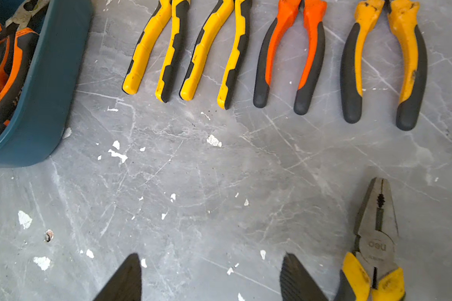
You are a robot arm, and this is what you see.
Q1. Suppose the gripper extends 47 cm forward. Do the fingertips end up beyond the point level with the storage box at (53, 50)? (Y/N)
A1. Y

Q2. Is the storage box at (53, 50) right of the claw? (Y/N)
A2. N

